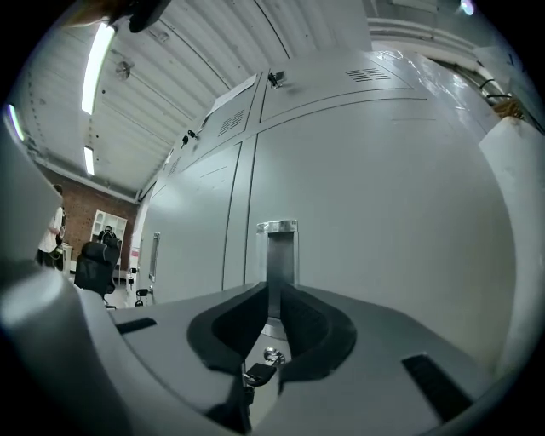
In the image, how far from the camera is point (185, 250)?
179 mm

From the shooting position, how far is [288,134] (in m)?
0.149

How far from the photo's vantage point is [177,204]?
0.798ft

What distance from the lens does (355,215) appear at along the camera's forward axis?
0.091 metres

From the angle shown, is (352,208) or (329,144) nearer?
(352,208)

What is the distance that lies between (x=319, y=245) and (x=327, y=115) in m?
0.158

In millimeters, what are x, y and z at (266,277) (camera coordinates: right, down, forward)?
(-7, 56, 118)

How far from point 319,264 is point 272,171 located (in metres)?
0.108

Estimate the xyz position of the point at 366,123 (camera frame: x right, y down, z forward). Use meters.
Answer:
(0.101, -0.104, 0.103)

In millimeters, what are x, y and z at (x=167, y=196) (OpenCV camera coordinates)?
(-307, -66, 307)

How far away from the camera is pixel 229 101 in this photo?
0.323 meters

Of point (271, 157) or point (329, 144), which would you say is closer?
point (329, 144)

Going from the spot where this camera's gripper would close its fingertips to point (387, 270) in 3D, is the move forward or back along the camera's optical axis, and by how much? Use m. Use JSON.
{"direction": "back", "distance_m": 0.037}

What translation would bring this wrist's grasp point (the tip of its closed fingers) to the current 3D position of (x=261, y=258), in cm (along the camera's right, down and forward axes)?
(-0.5, -1.3, 1.9)

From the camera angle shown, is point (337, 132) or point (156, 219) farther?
point (156, 219)

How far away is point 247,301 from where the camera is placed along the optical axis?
0.077 meters

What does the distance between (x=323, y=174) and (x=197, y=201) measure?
0.198 meters

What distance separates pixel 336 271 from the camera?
87 millimetres

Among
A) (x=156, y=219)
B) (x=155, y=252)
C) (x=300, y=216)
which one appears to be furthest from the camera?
(x=156, y=219)

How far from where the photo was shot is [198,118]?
0.448m

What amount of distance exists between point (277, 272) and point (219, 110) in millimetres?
508

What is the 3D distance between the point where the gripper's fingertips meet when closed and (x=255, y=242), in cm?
3.7

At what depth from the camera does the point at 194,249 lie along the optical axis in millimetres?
168

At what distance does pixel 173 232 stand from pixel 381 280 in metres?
0.311

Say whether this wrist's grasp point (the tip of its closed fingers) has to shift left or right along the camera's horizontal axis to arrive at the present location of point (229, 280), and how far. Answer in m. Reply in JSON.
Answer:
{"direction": "left", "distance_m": 0.041}

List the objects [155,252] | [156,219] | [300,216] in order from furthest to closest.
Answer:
[156,219]
[155,252]
[300,216]

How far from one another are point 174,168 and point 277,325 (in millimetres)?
515
